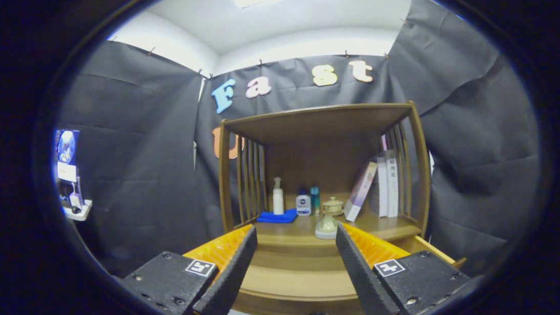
In camera coordinates, the countertop at x=376, y=226 has a depth of 15.0 inches.
Between the spot at pixel x=363, y=275 and the small lidded pot at x=333, y=205, the nearer to the camera turns out to be the spot at pixel x=363, y=275.
The range from the camera to the wooden cabinet at x=320, y=129 is 21.4 inches.
In terms of distance to the camera, between the teal bottle at x=315, y=198 and the spot at pixel x=410, y=247 the larger belongs to the teal bottle at x=315, y=198.
The picture puts the spot at pixel x=229, y=178 at a depth of 18.0 inches.
